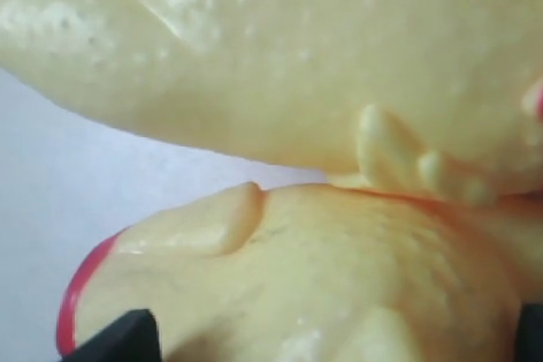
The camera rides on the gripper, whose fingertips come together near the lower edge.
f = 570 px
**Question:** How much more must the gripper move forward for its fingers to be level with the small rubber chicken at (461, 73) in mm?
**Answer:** 8 mm

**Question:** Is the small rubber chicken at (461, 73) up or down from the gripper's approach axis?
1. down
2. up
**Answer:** 2. up

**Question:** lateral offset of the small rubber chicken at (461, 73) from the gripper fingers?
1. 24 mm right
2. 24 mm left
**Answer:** 1. 24 mm right

